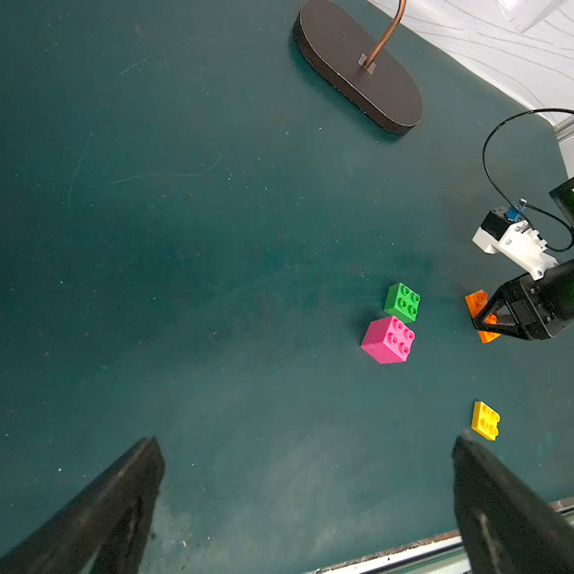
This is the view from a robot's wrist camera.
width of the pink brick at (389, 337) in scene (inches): 1.7
